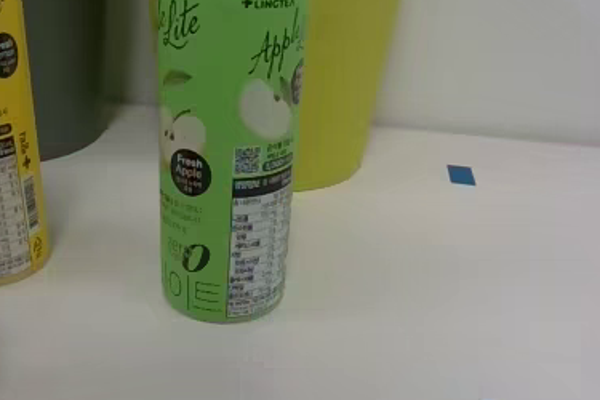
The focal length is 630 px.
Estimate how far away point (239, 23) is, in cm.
23.5
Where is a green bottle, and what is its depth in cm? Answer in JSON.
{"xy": [231, 5], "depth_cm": 23.2}
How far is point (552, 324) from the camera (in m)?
0.323
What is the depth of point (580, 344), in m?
0.309
